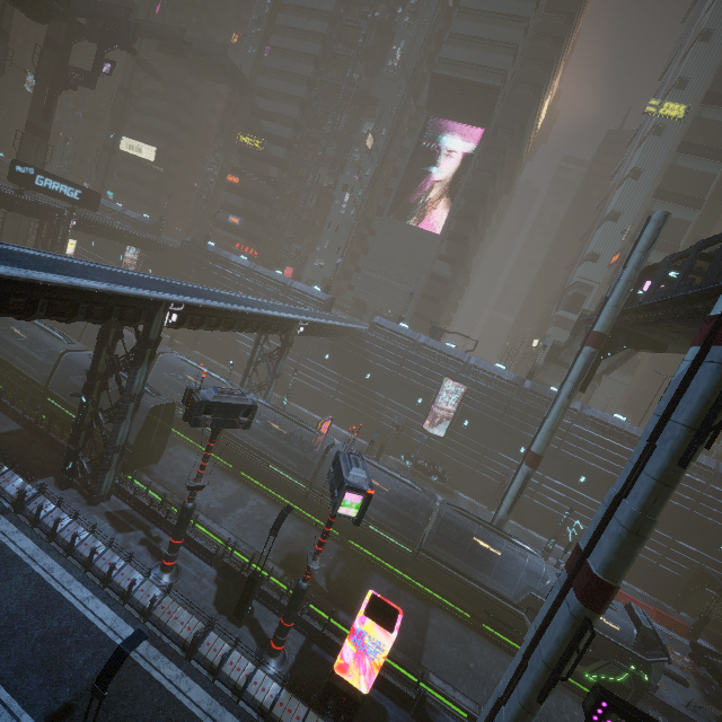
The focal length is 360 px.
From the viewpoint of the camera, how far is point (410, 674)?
18062 millimetres

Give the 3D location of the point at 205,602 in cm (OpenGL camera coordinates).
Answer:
(-710, -1107, -1652)

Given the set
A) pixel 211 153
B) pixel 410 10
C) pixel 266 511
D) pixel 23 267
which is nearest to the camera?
pixel 23 267

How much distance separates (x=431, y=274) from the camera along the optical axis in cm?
5384

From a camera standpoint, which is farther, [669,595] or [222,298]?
[669,595]

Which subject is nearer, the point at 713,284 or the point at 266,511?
the point at 713,284

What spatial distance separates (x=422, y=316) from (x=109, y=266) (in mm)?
42694

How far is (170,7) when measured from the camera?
61156 mm

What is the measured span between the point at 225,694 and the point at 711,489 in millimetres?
41390

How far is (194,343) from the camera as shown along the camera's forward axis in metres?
49.2

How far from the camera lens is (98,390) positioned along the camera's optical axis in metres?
19.4

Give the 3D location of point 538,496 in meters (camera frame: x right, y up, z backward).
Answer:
(18.26, -13.97, -37.09)

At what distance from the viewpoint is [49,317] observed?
13219mm

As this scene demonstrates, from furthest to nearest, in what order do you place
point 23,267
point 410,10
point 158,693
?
point 410,10 → point 158,693 → point 23,267

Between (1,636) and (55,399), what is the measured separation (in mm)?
15229

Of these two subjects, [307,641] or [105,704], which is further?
[307,641]

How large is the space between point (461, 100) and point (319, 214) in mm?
25695

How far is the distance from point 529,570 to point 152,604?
71.6 ft

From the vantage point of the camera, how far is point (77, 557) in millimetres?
15969

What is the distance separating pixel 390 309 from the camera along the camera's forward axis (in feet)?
172

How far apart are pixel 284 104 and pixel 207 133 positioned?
82.7 ft

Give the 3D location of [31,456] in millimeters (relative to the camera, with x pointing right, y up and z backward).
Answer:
(-18853, -5446, -20625)

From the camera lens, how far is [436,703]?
1741cm
